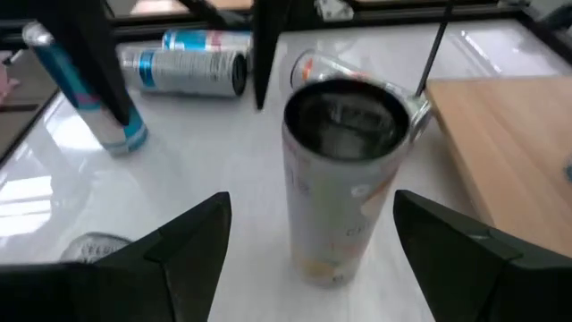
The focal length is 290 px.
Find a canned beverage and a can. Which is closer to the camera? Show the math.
Canned beverage: at (350, 130), depth ≈ 12.8 cm
Can: at (197, 72), depth ≈ 34.9 cm
Comparison: 12.8 < 34.9
Answer: canned beverage
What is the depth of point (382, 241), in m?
0.248
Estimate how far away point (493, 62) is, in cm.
40.9
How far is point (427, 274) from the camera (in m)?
0.086
